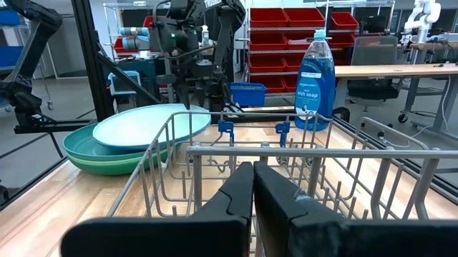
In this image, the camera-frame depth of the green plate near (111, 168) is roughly 44 cm.
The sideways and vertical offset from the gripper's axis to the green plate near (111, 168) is 23 cm to the left and 17 cm down.
